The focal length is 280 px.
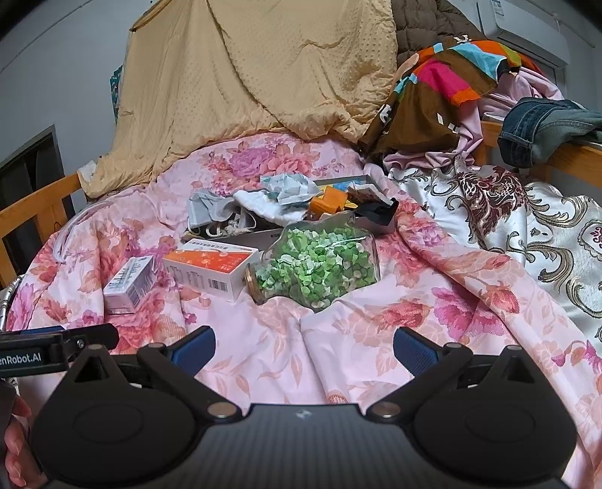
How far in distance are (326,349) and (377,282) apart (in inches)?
4.86

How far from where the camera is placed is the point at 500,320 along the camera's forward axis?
0.209 meters

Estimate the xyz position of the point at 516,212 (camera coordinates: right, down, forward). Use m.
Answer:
(0.280, -0.064, 0.287)

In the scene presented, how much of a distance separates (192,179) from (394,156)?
1.793 feet

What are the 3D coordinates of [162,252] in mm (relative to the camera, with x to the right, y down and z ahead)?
(-255, -16, 455)

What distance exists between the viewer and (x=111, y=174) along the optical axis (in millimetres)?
727

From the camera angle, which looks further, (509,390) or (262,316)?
(262,316)

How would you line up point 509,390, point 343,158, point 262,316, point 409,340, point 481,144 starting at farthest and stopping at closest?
point 343,158, point 481,144, point 262,316, point 409,340, point 509,390

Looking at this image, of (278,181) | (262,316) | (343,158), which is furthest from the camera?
(343,158)

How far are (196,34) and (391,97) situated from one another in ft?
2.829

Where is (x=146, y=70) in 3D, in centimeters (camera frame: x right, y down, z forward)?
(-72.2, -87.3, 89.9)

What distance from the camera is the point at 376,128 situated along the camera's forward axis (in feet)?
2.206

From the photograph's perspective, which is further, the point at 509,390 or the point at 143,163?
the point at 143,163

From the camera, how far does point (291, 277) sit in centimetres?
33.0

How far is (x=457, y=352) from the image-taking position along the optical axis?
79mm

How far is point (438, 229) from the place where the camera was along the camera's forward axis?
0.404 meters

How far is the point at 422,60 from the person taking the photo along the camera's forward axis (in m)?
0.596

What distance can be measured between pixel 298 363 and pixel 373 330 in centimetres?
8.2

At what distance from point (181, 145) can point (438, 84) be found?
78.1 centimetres

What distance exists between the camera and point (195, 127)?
2.681 feet

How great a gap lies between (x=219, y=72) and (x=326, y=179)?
2.276ft

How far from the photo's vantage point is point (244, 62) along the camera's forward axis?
85.8 centimetres

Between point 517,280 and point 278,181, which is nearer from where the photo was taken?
point 517,280
